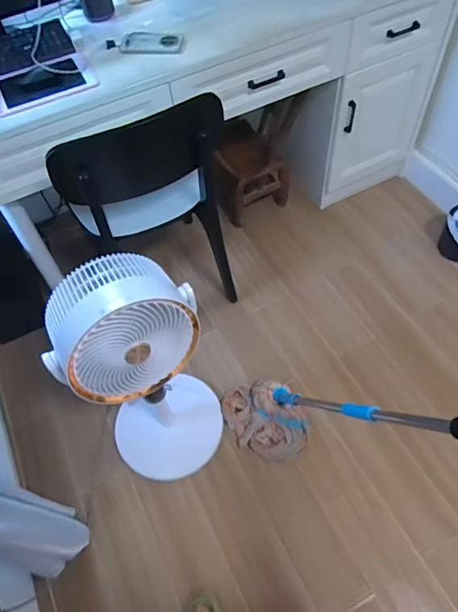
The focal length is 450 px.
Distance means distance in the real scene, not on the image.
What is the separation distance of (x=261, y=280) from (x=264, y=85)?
681mm

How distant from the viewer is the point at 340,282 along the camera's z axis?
1682 mm

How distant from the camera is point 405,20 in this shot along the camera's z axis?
54.74 inches

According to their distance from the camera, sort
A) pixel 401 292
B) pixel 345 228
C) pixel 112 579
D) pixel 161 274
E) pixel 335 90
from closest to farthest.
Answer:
1. pixel 161 274
2. pixel 112 579
3. pixel 335 90
4. pixel 401 292
5. pixel 345 228

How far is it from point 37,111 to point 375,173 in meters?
1.341

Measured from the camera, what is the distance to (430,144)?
5.817 ft

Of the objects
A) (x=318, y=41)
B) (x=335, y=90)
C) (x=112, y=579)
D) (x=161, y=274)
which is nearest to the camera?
(x=161, y=274)

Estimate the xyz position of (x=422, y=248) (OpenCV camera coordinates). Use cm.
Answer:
(76.9, -22.9, 177.7)

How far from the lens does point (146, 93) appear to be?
1.166m

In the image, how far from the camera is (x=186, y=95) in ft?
3.936

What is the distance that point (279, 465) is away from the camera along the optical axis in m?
1.305

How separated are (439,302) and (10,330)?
5.192 feet

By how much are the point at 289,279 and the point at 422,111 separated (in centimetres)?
81.6

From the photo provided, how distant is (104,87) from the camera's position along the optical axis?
3.847 feet

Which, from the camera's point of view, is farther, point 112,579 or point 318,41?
point 318,41

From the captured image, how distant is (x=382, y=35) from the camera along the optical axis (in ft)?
4.591

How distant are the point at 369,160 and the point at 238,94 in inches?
28.36

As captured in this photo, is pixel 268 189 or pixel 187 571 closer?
pixel 187 571

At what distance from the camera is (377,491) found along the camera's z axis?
128.0cm

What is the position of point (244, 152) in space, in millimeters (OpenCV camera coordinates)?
(61, -593, 1728)

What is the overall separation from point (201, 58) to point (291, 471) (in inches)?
46.00

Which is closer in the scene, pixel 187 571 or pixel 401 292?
pixel 187 571

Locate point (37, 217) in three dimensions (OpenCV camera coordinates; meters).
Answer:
(-0.726, -0.335, 1.699)
